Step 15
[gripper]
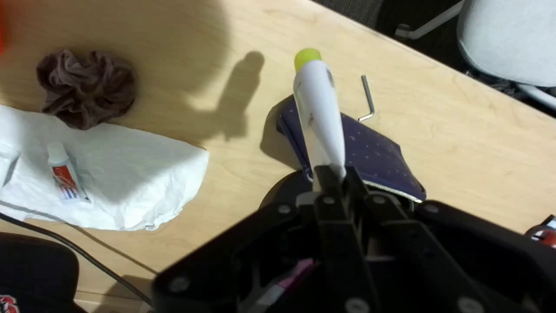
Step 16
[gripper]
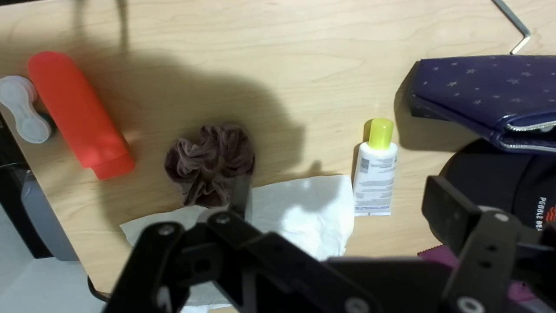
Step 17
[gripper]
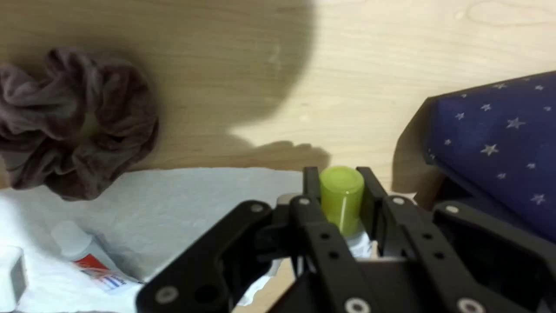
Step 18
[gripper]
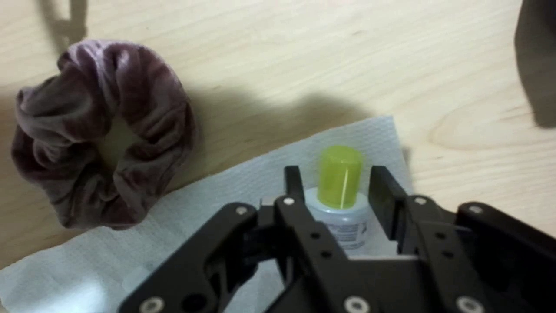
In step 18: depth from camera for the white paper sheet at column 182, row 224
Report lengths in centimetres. Somewhere near 19.9 centimetres.
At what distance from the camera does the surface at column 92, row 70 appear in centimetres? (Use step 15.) Maybe 32.0 centimetres.
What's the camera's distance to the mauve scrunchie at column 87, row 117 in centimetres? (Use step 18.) I'd estimate 14.2 centimetres.
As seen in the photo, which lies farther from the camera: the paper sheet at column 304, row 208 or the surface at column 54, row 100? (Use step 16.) The paper sheet at column 304, row 208 is more distant.
